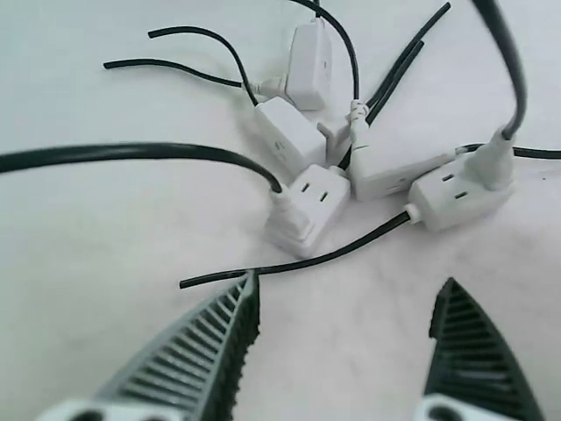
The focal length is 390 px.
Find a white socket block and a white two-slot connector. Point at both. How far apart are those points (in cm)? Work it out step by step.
White socket block: at (291, 136), depth ≈ 22.6 cm
White two-slot connector: at (316, 197), depth ≈ 21.3 cm
Gap in the image plane ≈ 3.8 cm
Depth gap = 22.6 − 21.3 = 1.3 cm
Distance = √(gap in the image plane² + depth gap²) = √(3.8² + 1.3²) = 4.0 cm
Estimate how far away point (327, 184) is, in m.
0.219
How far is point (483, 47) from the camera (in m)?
0.278
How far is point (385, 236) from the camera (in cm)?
21.9
